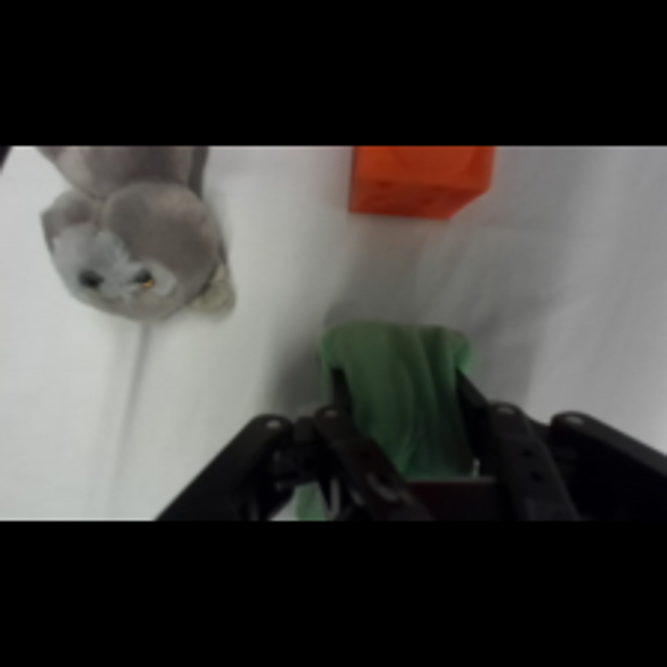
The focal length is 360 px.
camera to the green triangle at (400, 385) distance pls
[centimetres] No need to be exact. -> 14
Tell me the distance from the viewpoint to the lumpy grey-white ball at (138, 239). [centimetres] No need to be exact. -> 15
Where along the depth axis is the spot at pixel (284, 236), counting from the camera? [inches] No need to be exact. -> 8
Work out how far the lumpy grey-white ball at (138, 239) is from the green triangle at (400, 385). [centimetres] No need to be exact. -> 12
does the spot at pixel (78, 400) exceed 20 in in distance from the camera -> No.
